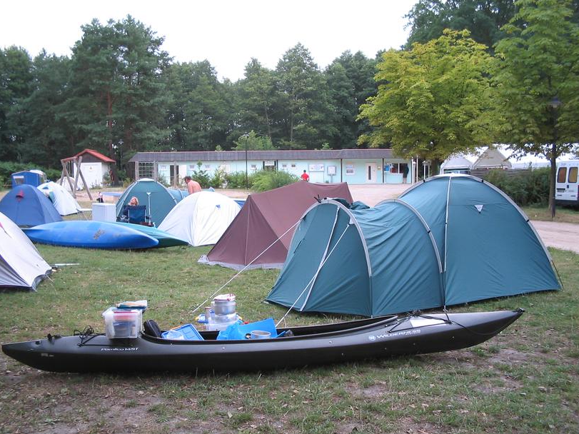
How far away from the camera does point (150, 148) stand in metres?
46.7

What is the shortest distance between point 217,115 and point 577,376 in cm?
5444

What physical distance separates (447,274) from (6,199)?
14.3m

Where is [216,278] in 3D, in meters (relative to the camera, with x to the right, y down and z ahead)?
(-1.31, 1.11, 9.28)

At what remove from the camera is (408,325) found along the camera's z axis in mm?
4959

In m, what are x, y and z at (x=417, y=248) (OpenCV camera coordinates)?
(1.72, 0.42, 6.99)

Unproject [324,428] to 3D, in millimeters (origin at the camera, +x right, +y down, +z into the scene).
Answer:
(254, 1542, 3784)

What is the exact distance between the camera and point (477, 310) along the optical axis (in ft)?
22.2

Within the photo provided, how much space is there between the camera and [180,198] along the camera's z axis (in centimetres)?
1789

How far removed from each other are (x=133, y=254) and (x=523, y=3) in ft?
50.3

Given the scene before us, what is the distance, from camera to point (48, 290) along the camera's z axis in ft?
26.8

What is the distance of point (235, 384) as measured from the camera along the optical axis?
4626mm

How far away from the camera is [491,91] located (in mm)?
17756

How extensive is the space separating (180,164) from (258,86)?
16262 millimetres

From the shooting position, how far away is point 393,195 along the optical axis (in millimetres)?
27902

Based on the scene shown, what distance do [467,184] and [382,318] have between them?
138 inches

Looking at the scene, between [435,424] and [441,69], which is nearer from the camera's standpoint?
[435,424]

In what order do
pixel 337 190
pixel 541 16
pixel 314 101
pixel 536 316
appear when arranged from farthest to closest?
pixel 314 101
pixel 541 16
pixel 337 190
pixel 536 316

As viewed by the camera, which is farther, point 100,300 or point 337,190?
point 337,190

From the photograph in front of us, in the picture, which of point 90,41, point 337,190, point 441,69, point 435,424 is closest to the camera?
point 435,424

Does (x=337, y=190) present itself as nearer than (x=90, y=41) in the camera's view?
Yes

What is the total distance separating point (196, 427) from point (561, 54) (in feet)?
56.9

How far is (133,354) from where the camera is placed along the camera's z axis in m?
4.53
